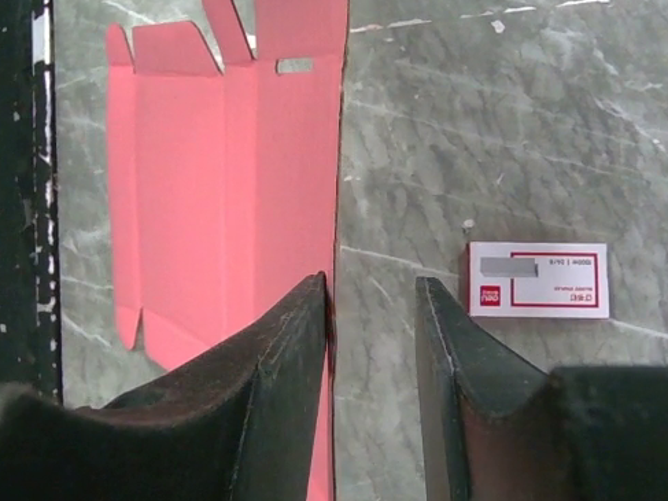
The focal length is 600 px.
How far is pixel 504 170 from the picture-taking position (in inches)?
12.16

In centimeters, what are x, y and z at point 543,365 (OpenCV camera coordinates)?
(10.7, 5.9, 29.7)

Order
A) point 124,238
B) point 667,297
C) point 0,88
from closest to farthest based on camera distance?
point 667,297, point 124,238, point 0,88

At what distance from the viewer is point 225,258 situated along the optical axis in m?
0.264

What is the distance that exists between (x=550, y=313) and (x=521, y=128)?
10.0 centimetres

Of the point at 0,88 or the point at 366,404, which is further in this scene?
the point at 0,88

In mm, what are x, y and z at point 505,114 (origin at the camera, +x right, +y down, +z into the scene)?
(93, -74, 311)

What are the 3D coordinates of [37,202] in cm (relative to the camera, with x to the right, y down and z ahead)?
(-16.3, -2.7, 34.5)

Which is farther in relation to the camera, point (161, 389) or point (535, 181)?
point (535, 181)

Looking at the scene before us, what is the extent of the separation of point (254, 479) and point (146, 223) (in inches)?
9.85

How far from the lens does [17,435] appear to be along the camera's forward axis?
0.036 m

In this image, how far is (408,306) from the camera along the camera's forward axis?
31.0cm

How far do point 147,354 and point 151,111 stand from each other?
126mm

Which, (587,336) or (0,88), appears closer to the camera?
(587,336)

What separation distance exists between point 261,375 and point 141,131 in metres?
0.242

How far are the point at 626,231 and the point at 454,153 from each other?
99 millimetres

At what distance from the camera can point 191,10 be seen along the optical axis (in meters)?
0.344

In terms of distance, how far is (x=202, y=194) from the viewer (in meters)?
0.270

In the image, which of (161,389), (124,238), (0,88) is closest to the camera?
(161,389)

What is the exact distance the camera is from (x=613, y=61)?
1.001ft

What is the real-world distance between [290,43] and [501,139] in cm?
16.5

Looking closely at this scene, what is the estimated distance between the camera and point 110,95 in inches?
12.54

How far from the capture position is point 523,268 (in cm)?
28.8
